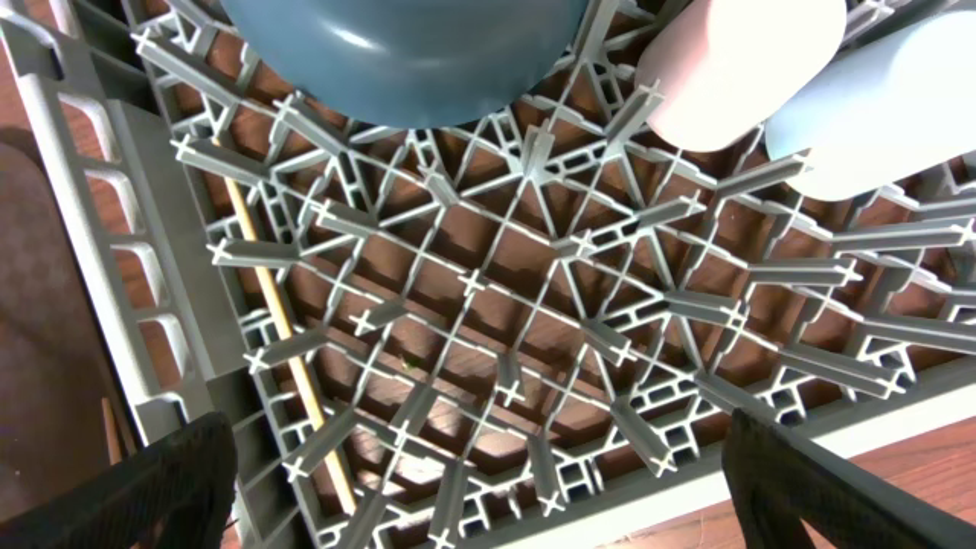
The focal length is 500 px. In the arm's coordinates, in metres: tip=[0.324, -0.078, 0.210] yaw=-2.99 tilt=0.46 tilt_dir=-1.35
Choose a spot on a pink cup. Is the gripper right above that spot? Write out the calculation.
Pink cup: at (738, 69)
Going straight down, the gripper lands at: (495, 338)
Gap right in the picture ≈ 0.104 m
Gap up in the picture ≈ 0.127 m
Picture right, in the arm's axes = (cos(yaw), sin(yaw)) = (cos(-2.99), sin(-2.99)) = (-0.989, -0.151)
Picture up, in the arm's axes = (-sin(yaw), cos(yaw)) = (0.151, -0.989)
Move = gap right · picture right + gap up · picture up = 0.104 · (-0.989, -0.151) + 0.127 · (0.151, -0.989) = (-0.084, -0.141) m
Target = tip + move = (0.324, -0.078) + (-0.084, -0.141) = (0.240, -0.219) m
Distance to move = √((-0.084)² + (-0.141)²) = 0.164 m
Lined up (within 0.02 m)? 0.164 ≥ 0.02, so no
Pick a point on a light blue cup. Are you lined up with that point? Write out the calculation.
Light blue cup: at (883, 105)
Going straight down, the gripper lands at: (495, 338)
Gap right in the picture ≈ 0.166 m
Gap up in the picture ≈ 0.111 m
Picture right, in the arm's axes = (cos(yaw), sin(yaw)) = (cos(-2.99), sin(-2.99)) = (-0.989, -0.151)
Picture up, in the arm's axes = (-sin(yaw), cos(yaw)) = (0.151, -0.989)
Move = gap right · picture right + gap up · picture up = 0.166 · (-0.989, -0.151) + 0.111 · (0.151, -0.989) = (-0.147, -0.135) m
Target = tip + move = (0.324, -0.078) + (-0.147, -0.135) = (0.177, -0.213) m
Distance to move = √((-0.147)² + (-0.135)²) = 0.200 m
Lined up (within 0.02 m)? 0.200 ≥ 0.02, so no
